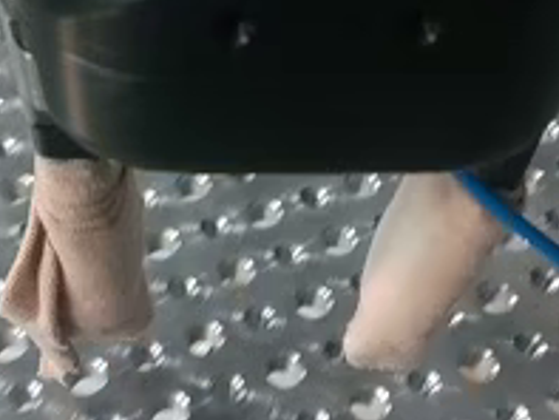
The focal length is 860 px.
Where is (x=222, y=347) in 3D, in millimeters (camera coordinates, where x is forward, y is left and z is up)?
(196, 13, -32)

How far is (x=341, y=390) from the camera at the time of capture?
7.63 inches

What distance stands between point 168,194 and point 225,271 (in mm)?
27

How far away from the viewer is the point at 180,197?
0.221 meters

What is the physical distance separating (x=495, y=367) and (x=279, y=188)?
0.228ft

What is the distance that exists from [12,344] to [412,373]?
0.091 m

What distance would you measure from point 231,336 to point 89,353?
3.3 cm

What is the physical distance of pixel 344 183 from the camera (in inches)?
9.05

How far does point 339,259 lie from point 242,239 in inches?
0.96

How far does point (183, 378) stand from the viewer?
0.191m

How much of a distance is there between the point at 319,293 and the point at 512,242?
0.053 meters

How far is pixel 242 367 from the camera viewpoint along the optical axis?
19.4 centimetres

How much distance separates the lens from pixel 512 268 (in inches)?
8.65

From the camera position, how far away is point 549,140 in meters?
0.247

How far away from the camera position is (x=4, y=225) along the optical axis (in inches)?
8.24

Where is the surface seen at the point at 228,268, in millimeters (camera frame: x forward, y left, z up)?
(211, 13, -14)

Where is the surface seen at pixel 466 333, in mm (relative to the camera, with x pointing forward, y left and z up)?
(207, -44, -29)

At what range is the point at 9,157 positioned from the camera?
0.222 meters
